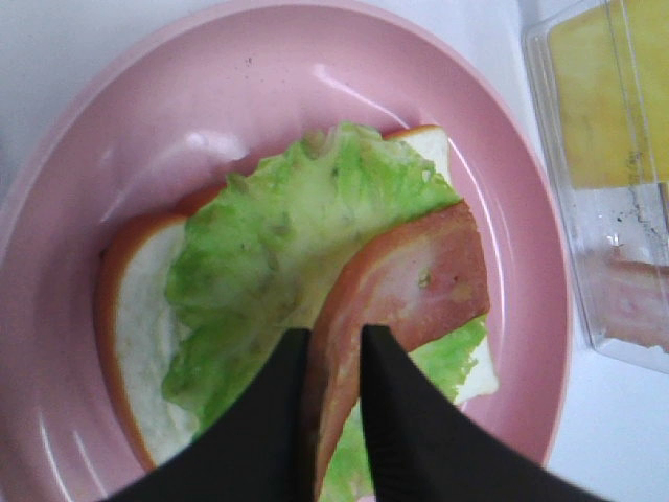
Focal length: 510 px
What horizontal-and-vertical displacement aligns the gripper with the pink plate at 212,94? (Unit: cm) Roughly is fine.
4cm left, 5cm up

Would a 4cm advance of the TCP along its approach vector fall short of the pink plate?
yes

How far is it, along the gripper's heading, from the fingertips to the bacon strip at 416,281? (Unit: cm) Roughly is fine.
4cm

What's the sideways correction so the jaws line up with the bacon strip at 416,281? (Unit: cm) Roughly is fine.
3cm right

